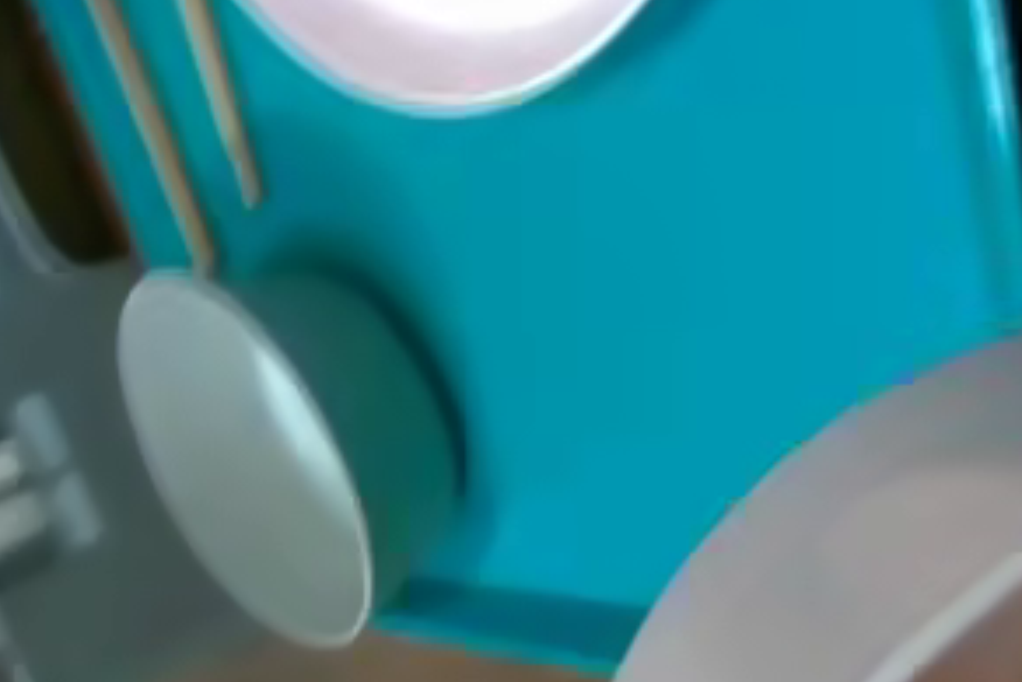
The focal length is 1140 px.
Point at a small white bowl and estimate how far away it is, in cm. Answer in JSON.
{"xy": [278, 438], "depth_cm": 39.0}
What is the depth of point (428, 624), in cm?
36.4
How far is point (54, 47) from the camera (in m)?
0.404
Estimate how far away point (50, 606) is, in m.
0.426
